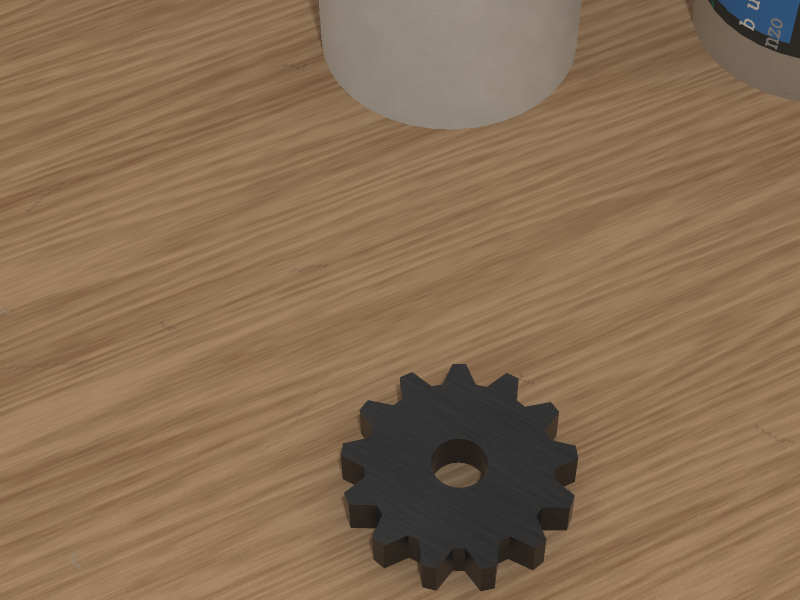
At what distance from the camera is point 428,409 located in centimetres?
35.1

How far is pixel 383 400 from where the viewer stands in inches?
14.36

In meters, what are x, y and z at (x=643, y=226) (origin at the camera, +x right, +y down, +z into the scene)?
(0.059, -0.018, 0.393)

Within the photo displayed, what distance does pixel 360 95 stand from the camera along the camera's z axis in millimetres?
416

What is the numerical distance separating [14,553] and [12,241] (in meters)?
0.09

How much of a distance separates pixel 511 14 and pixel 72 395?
0.14 meters

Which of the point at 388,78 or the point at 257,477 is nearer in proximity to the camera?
the point at 257,477

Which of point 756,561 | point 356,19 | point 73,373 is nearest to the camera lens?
point 756,561

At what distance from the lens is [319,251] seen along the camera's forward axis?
15.36 inches

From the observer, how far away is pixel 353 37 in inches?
15.79

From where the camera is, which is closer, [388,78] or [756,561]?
[756,561]

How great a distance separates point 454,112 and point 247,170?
0.05 meters

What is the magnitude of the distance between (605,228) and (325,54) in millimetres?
91

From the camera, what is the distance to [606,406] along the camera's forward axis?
36.3 cm

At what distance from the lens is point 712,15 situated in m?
0.42

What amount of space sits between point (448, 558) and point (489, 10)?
0.13 m

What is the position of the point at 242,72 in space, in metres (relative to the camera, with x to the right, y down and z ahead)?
(-0.042, -0.060, 0.426)

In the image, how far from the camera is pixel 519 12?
0.39 meters

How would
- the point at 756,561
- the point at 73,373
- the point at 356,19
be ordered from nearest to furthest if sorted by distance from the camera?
the point at 756,561 < the point at 73,373 < the point at 356,19

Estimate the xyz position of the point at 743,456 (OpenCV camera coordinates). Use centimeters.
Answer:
(7.6, 3.4, 35.5)

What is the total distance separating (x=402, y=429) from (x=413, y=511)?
0.066ft

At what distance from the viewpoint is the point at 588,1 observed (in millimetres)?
440
